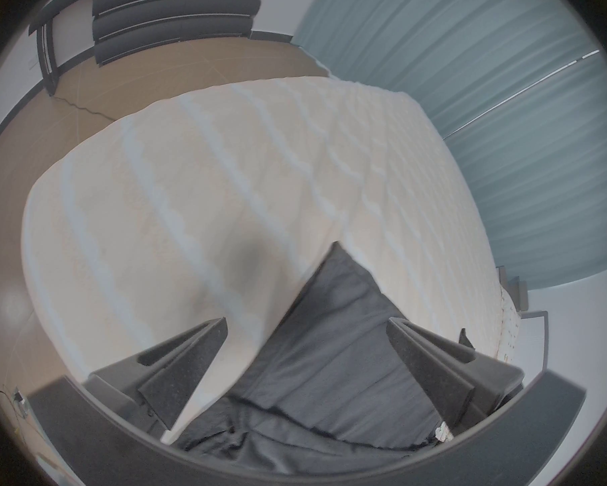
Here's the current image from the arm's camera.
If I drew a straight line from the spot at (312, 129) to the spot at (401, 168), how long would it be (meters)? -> 0.233
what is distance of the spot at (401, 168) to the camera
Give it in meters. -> 0.339
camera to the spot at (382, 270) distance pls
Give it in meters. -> 0.232
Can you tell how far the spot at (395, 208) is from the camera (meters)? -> 0.283
